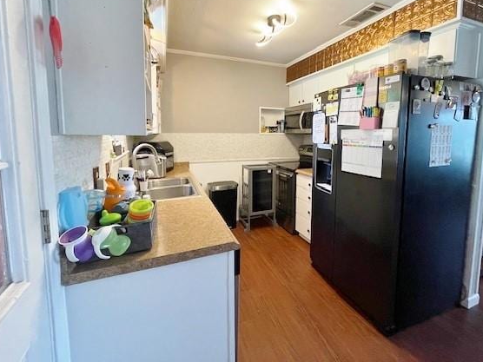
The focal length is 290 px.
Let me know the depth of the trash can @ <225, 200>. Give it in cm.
About 349.9cm.
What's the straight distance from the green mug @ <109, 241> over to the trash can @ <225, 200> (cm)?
About 235.7cm.
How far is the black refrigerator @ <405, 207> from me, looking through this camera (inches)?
About 70.9in.
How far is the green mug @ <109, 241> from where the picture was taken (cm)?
About 116.0cm.
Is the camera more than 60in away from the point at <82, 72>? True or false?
False.
